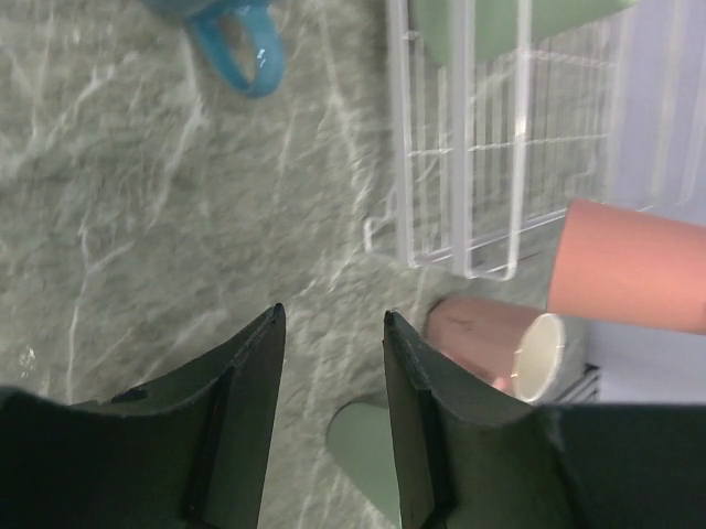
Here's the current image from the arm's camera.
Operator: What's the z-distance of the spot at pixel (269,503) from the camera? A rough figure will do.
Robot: 0.36 m
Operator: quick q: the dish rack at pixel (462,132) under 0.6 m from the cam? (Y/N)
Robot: Y
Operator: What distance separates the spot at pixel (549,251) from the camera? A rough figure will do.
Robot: 0.61 m
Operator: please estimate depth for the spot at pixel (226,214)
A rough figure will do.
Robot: 0.29 m
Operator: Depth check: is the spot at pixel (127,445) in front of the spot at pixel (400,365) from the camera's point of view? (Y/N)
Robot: Y
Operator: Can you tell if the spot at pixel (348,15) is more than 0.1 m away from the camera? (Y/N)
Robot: Y
